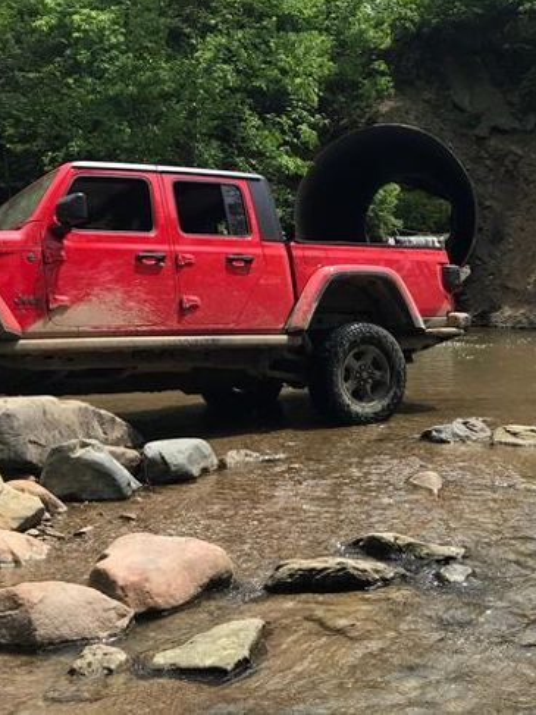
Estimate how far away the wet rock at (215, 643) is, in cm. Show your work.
Opposite edges: (153, 670), (264, 621)
Actual span ≈ 39.3 cm
Span in the image = √((264 − 153)² + (670 − 621)²) = 121 px
Focal length ≈ 870 px
Depth = focal length × actual span ÷ span in the image = 870 × 39.3 ÷ 121 = 282.6 cm
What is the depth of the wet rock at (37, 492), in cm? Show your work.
Opposite edges: (14, 479), (66, 511)
Actual span ≈ 33.1 cm
Span in the image = √((66 − 14)² + (511 − 479)²) = 61 px
Depth = focal length × actual span ÷ span in the image = 870 × 33.1 ÷ 61 = 472.1 cm
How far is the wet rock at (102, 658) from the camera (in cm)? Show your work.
Opposite edges: (69, 664), (130, 658)
Actual span ≈ 19.3 cm
Span in the image = √((130 − 69)² + (664 − 658)²) = 61 px
Depth = focal length × actual span ÷ span in the image = 870 × 19.3 ÷ 61 = 275.3 cm
